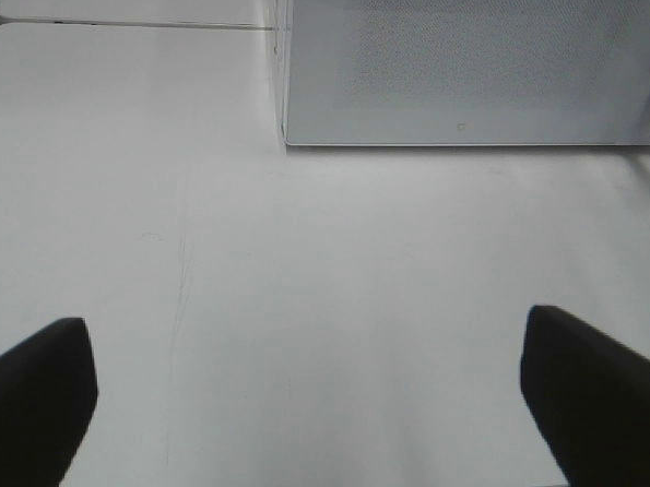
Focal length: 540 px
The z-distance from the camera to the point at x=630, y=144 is 57 cm.
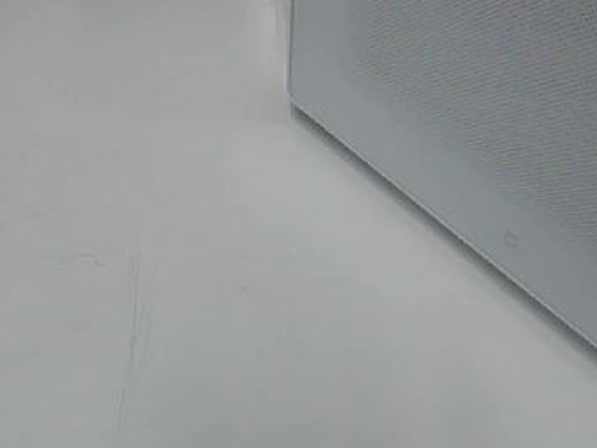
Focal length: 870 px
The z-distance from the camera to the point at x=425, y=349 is 44 cm.
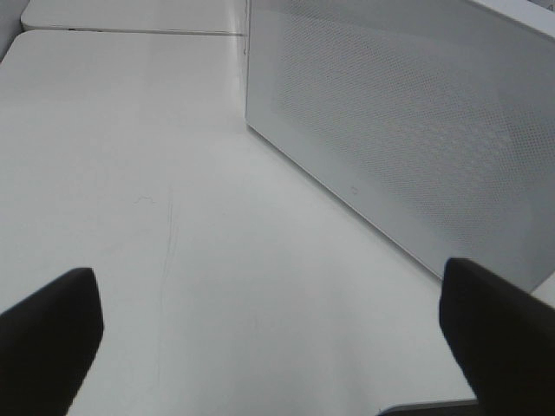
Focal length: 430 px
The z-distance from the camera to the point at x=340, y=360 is 36 cm.
